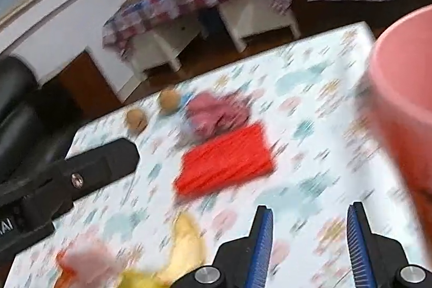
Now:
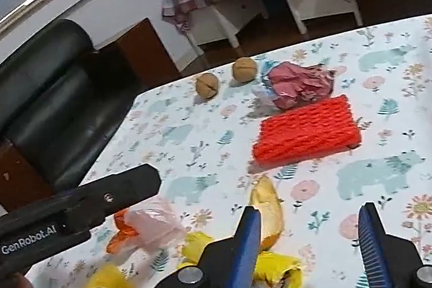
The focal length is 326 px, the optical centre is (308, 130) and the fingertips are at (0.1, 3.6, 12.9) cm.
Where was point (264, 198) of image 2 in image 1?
[185, 232]
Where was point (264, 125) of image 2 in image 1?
[185, 157]
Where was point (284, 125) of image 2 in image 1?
[203, 156]
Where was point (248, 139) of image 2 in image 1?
[173, 173]
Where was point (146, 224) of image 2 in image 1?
[84, 265]
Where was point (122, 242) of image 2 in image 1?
[66, 283]
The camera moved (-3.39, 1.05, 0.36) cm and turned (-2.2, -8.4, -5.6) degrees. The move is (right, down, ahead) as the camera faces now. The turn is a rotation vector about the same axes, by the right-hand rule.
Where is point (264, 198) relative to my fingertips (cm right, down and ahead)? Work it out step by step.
Same point in image 1: (185, 232)
Lens distortion: too large to triangulate
Depth by eye ~ 24.3 cm
Right of the camera = (x - centre x) * depth / focal length = (264 - 308) * 24.3 / 326 = -3.3 cm
Down from the camera = (y - centre y) * depth / focal length = (198 - 130) * 24.3 / 326 = 5.1 cm
Offset = (right, down, depth) - fingertips = (-3.3, 5.1, 24.3) - (0.1, 3.6, 12.9) = (-3.4, 1.5, 11.4) cm
Between the fingers? no
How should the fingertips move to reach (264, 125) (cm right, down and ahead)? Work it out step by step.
Same point in image 1: (185, 157)
Lens distortion: too large to triangulate
Depth by eye ~ 31.3 cm
Right of the camera = (x - centre x) * depth / focal length = (264 - 308) * 31.3 / 326 = -4.2 cm
Down from the camera = (y - centre y) * depth / focal length = (125 - 130) * 31.3 / 326 = -0.5 cm
Offset = (right, down, depth) - fingertips = (-4.2, -0.5, 31.3) - (0.1, 3.6, 12.9) = (-4.3, -4.1, 18.4) cm
Between the fingers? no
